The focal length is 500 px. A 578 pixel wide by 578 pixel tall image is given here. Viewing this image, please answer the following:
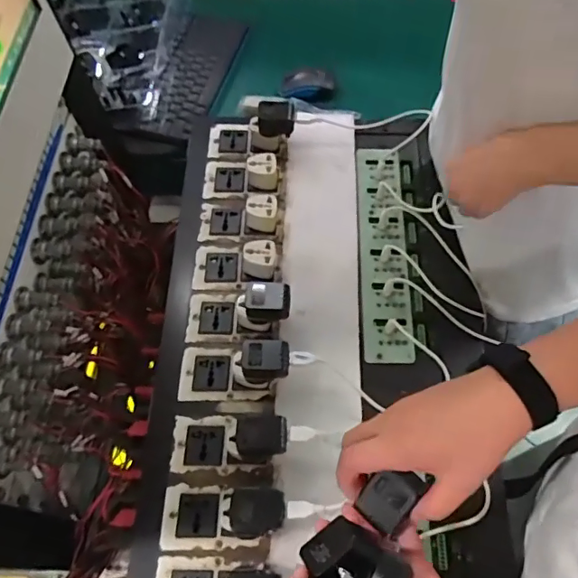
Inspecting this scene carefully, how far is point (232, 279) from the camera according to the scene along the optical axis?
2.078ft

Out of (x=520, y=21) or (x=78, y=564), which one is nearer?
(x=520, y=21)

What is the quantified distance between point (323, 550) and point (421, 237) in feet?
1.39

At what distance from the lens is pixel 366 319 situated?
610 millimetres

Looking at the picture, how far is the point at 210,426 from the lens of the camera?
0.54 meters

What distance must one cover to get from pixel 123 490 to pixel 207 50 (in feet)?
2.40

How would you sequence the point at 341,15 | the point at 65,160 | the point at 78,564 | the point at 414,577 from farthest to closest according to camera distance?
the point at 341,15, the point at 65,160, the point at 78,564, the point at 414,577

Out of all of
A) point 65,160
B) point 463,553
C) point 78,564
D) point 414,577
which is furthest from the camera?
point 65,160

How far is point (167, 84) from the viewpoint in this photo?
0.86m

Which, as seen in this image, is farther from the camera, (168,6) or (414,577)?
(168,6)

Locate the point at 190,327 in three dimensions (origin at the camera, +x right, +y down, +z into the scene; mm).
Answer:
(-117, 47, 607)

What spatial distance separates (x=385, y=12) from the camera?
889mm

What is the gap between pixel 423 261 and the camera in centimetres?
64.7

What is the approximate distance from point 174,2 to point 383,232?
615 mm

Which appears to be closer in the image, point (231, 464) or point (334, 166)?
point (231, 464)

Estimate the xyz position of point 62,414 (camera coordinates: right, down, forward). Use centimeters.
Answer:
(-26.6, 15.0, 60.4)

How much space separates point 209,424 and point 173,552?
0.13 metres

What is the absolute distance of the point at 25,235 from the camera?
0.59m

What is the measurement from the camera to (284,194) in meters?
0.69

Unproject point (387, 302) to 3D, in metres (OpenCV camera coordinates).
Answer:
(0.123, 0.018, 0.613)

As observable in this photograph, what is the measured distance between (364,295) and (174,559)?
360 mm

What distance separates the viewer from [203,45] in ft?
3.01

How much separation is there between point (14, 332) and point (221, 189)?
12.24 inches
